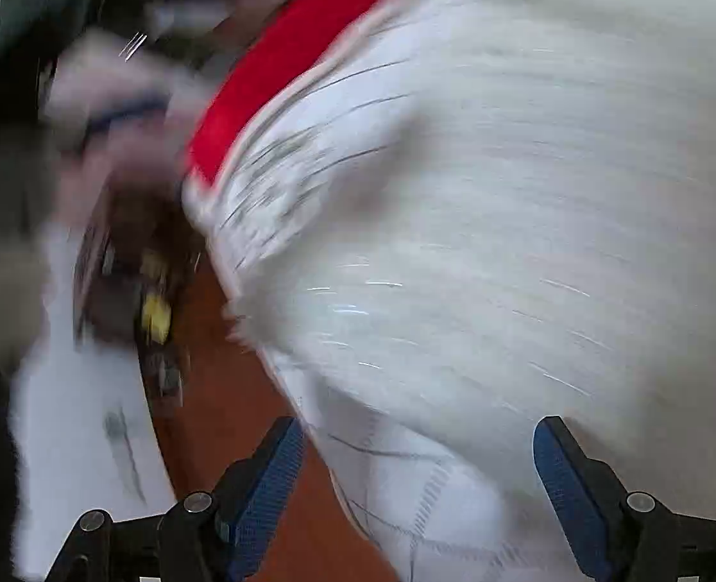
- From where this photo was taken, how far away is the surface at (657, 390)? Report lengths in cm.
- 8.0 cm
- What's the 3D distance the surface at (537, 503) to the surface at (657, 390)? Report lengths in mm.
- 48 mm
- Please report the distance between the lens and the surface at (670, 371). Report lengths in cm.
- 7.8 cm
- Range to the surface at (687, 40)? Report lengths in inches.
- 3.2 in
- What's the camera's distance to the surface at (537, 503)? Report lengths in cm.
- 9.5 cm
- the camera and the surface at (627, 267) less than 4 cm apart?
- No
